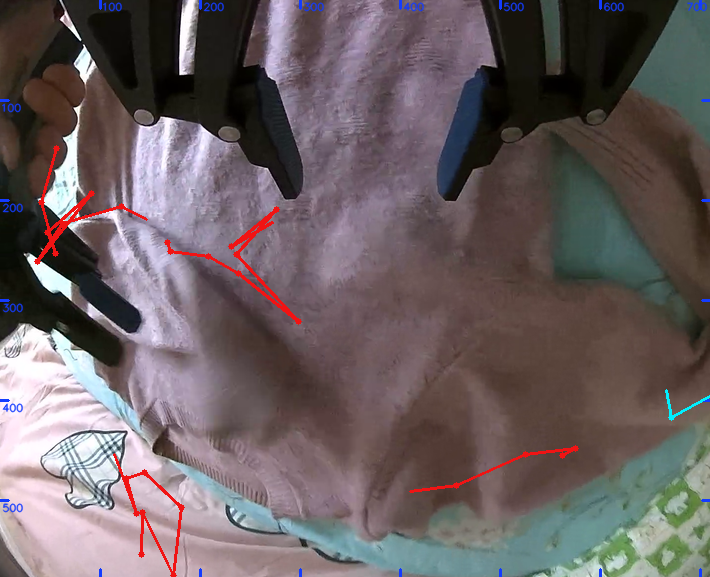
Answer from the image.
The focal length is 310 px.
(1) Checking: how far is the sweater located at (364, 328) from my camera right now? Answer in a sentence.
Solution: In this image, the depth of the sweater located at (364, 328) is roughly 18.1cm.
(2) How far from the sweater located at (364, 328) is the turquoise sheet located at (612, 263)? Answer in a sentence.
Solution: As the crow flies, the turquoise sheet located at (612, 263) to the sweater located at (364, 328) is 15.4cm.
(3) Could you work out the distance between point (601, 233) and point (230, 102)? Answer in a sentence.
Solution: Point (601, 233) and point (230, 102) sit about 18.2cm from each other.
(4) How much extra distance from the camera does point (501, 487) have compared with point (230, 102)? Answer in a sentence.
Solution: The depth of point (501, 487) minus the depth of point (230, 102) comes out to 9.5cm.
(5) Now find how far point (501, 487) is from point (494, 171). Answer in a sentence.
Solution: The direct distance between point (494, 171) and point (501, 487) works out to 20.1cm.
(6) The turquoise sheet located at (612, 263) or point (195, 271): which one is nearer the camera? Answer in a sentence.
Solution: Of the turquoise sheet located at (612, 263) and point (195, 271), the lower depth value goes to the turquoise sheet located at (612, 263).
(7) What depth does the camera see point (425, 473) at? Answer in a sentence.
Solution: The z-distance from the camera to point (425, 473) is 17.3cm.
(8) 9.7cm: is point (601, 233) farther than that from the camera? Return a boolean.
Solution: true
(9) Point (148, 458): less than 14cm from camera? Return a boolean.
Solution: false
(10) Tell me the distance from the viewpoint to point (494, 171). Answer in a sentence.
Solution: The camera sees point (494, 171) at a depth of 13.8cm.
